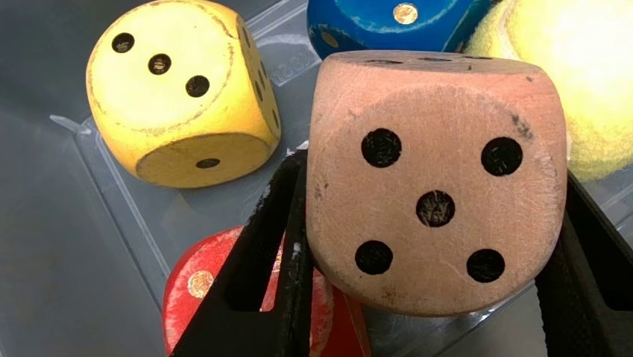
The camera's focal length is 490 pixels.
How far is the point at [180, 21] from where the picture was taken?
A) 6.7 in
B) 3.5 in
A
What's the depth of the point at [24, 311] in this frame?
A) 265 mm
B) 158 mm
B
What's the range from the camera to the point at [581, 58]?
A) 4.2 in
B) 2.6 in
A
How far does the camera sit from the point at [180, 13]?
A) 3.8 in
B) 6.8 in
B
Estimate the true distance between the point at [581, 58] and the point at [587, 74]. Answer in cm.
0.4 cm
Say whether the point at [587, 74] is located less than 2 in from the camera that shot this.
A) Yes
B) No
B
